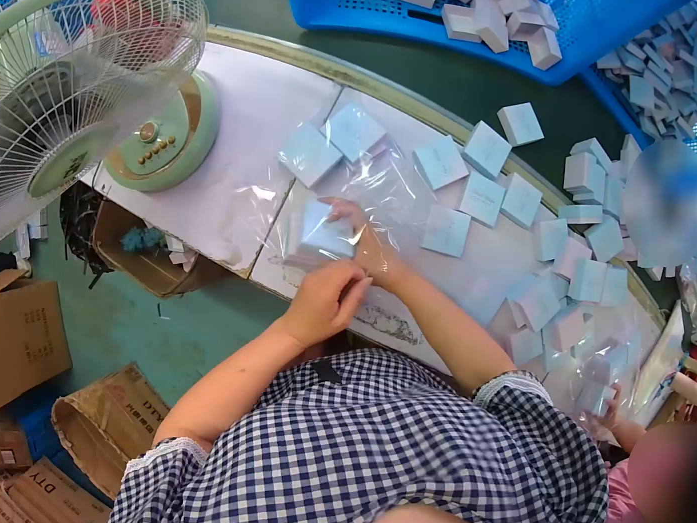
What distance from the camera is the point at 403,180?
19.50 inches

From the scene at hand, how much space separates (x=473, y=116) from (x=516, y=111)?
92 mm

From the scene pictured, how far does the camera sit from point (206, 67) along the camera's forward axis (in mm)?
479

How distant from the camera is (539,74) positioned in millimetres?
477

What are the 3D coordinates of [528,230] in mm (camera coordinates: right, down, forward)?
(345, -59, 514)

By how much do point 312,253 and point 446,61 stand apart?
442 mm

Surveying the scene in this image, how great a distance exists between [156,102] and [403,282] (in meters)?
0.527

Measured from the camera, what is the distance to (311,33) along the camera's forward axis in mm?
478

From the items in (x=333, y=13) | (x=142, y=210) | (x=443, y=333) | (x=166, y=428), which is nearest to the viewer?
(x=166, y=428)

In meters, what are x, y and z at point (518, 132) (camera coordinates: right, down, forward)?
(0.328, -0.238, 0.482)

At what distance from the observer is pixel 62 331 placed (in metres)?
1.214

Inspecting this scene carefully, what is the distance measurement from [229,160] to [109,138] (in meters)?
0.270

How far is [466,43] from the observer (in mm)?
463

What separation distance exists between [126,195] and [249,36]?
423 mm

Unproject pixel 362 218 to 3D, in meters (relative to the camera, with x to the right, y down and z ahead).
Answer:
(0.020, -0.059, 0.429)

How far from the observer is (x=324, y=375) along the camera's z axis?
0.388m

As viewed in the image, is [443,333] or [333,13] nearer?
[443,333]

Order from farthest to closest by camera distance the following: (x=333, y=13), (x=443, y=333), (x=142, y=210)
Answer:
(x=142, y=210) > (x=333, y=13) > (x=443, y=333)

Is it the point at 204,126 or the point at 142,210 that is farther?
the point at 142,210

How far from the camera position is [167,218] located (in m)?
0.520

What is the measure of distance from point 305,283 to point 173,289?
19.98 inches

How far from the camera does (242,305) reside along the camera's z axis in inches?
51.78

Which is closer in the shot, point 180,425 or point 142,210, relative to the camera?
point 180,425
